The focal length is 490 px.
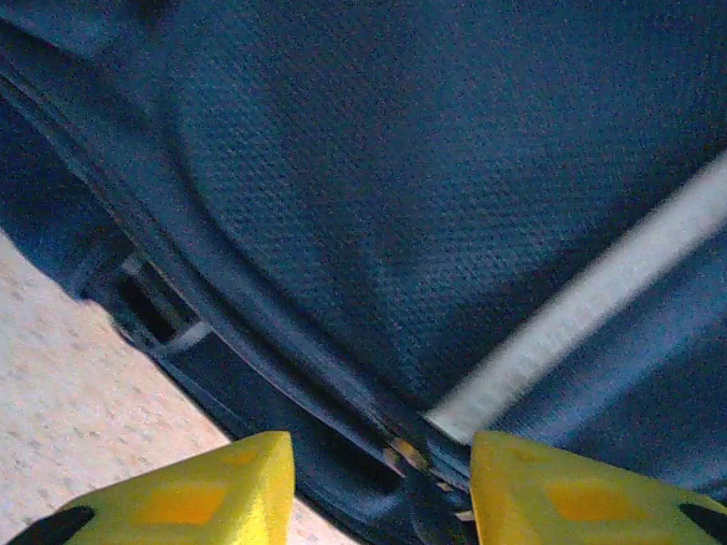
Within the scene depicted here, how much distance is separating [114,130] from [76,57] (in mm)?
22

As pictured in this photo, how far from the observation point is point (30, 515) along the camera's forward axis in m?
0.18

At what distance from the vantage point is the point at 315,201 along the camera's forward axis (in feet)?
0.34

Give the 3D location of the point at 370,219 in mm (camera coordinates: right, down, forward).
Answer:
(2, -11, 104)

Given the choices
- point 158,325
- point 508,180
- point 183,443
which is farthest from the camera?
point 183,443

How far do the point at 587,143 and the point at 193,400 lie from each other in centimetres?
13.5

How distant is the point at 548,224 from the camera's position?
3.87 inches

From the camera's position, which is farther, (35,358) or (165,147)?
(35,358)

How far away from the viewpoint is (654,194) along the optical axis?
0.310ft

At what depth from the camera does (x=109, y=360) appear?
187 millimetres

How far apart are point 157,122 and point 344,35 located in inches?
1.84

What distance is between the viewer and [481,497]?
3.10 inches

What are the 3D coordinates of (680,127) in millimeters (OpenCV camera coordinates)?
(62, -29, 94)

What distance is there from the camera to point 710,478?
0.10m

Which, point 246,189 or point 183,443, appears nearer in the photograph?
point 246,189

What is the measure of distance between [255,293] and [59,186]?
3.54 inches

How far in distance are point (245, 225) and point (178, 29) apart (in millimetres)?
46

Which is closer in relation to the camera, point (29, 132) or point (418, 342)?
point (418, 342)

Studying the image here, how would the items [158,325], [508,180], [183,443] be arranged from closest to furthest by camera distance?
[508,180], [158,325], [183,443]

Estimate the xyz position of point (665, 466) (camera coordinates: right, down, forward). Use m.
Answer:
(0.065, 0.042, 0.102)

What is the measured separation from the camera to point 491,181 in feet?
0.33

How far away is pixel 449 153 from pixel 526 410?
56mm

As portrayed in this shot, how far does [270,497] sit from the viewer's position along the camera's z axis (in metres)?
0.07
